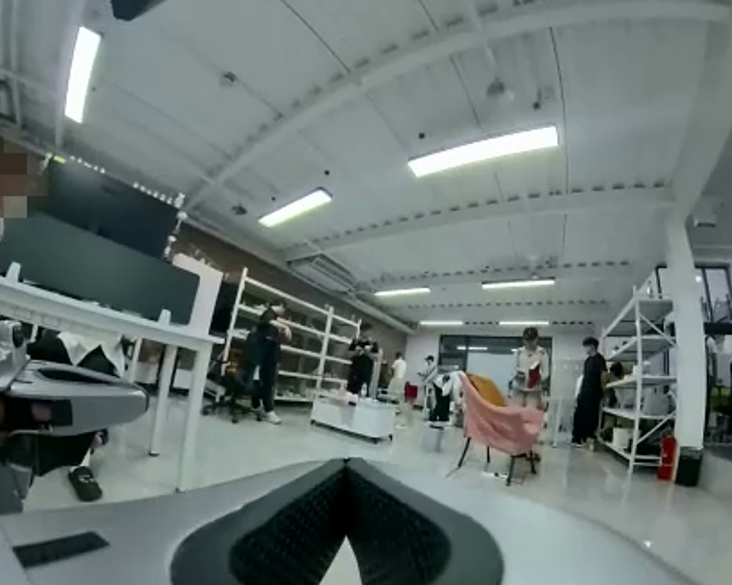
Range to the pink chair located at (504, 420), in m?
1.95 meters
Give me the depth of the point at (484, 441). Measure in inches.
79 inches
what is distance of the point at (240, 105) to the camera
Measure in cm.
224 centimeters
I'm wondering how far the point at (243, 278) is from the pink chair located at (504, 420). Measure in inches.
146 inches
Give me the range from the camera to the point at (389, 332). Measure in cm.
537 centimeters
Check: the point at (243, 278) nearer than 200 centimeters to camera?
No
